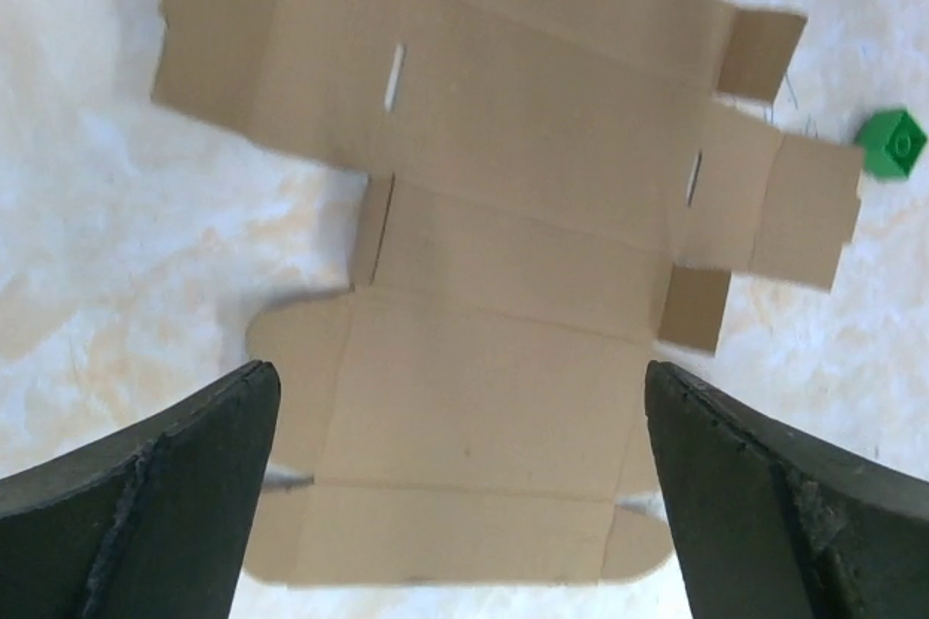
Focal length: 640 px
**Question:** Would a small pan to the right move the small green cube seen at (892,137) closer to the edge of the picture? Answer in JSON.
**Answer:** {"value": "no"}

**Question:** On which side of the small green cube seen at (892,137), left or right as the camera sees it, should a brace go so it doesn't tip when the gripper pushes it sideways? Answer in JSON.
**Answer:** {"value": "right"}

